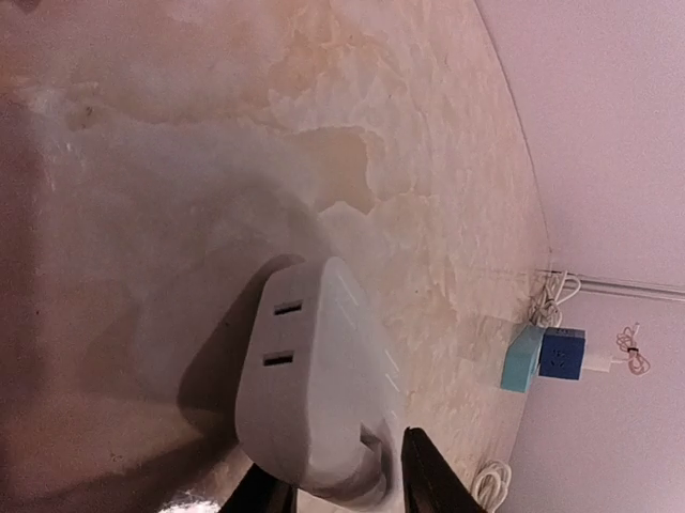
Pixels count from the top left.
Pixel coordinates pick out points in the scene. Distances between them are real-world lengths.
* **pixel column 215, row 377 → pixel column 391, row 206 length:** 0.092 meters
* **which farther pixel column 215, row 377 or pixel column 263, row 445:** pixel column 215, row 377
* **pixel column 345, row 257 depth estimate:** 0.124 meters
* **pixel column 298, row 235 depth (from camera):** 0.105 meters
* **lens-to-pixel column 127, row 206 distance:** 0.065 meters
